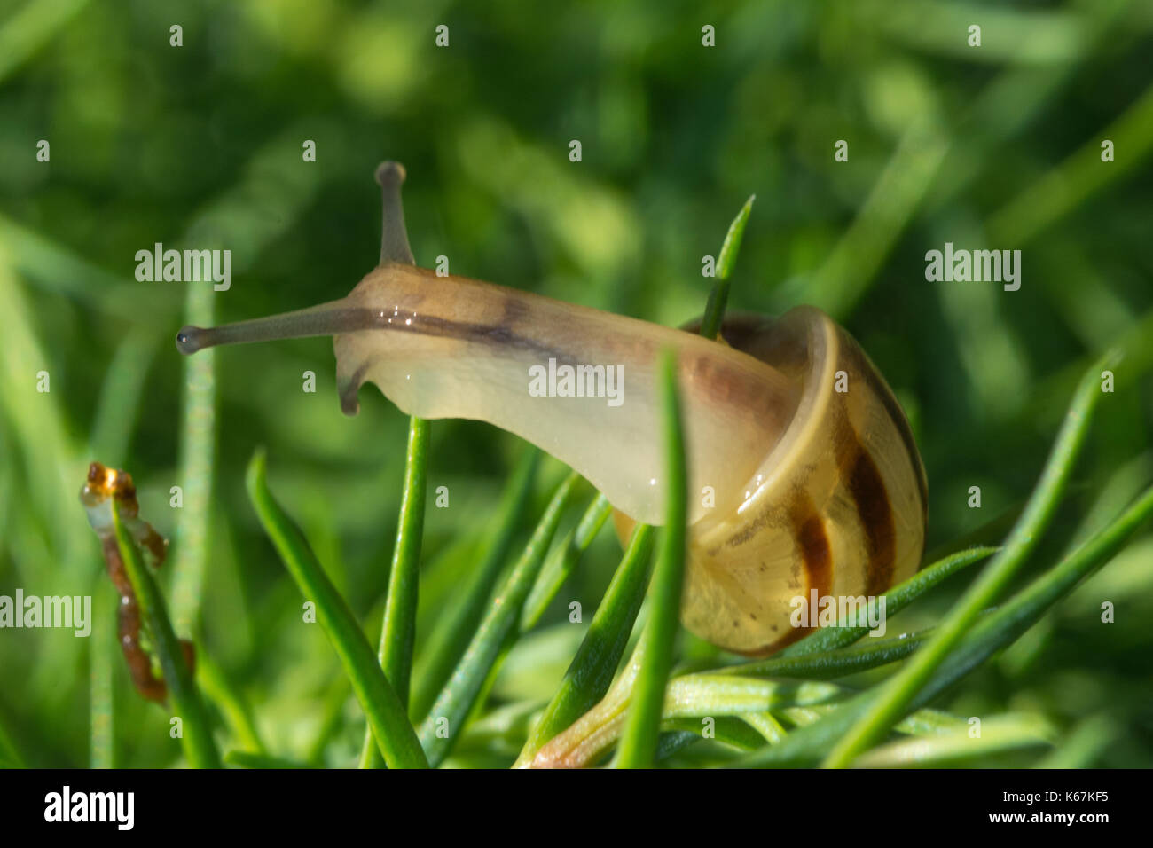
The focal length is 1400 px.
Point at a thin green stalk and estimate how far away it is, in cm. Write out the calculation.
Pixel: (661, 590)
Endpoints: (644, 766), (675, 357)
Apparent span = sqrt((675 - 644)^2 + (766 - 357)^2) = 410 px
Real span: about 2.1 cm
Distance = focal length * real span / apparent span = 1400 * 2.1 / 410 = 7.2 cm
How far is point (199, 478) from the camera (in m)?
0.100
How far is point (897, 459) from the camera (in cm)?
10.6
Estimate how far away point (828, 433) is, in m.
0.104
